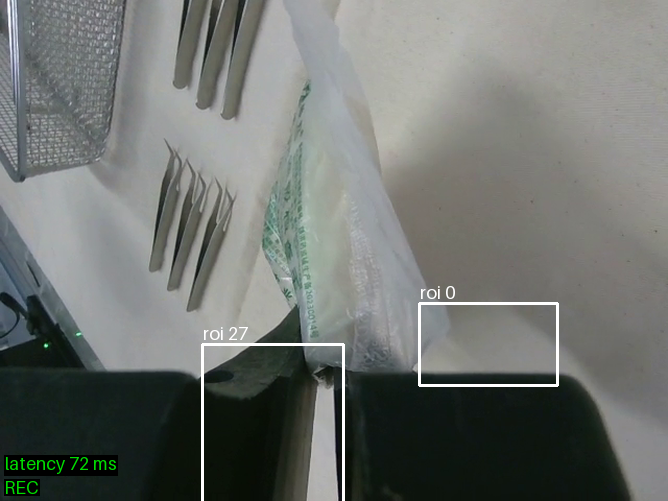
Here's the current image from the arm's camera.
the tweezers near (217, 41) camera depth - 22.8 centimeters
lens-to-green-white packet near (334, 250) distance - 9.5 centimeters
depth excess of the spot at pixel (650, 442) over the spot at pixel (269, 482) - 8.1 centimeters
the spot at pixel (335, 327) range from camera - 9.3 centimeters
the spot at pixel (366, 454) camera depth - 2.9 centimeters
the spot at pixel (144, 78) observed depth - 28.8 centimeters
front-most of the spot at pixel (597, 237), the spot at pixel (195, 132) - the spot at pixel (597, 237)
